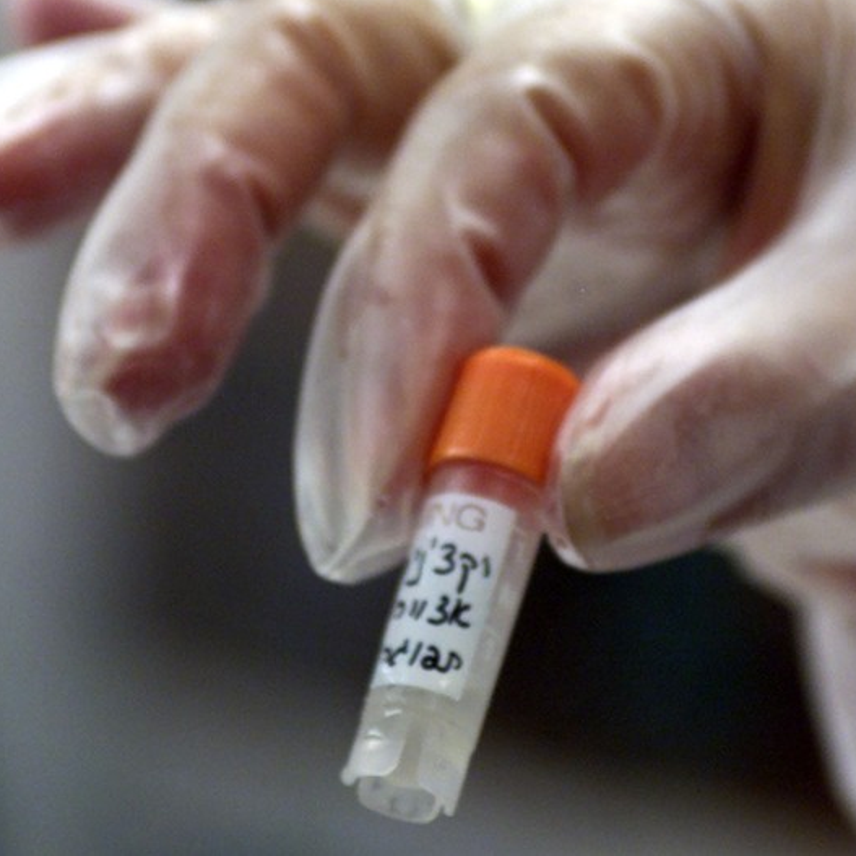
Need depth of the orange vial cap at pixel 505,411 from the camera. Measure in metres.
~0.209 metres
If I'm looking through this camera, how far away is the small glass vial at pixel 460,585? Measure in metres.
~0.200 metres
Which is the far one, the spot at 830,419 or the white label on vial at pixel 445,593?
the spot at 830,419
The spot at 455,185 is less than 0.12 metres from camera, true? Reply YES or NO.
NO
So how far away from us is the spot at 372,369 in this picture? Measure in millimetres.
~220 millimetres
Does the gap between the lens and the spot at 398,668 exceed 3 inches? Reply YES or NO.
YES
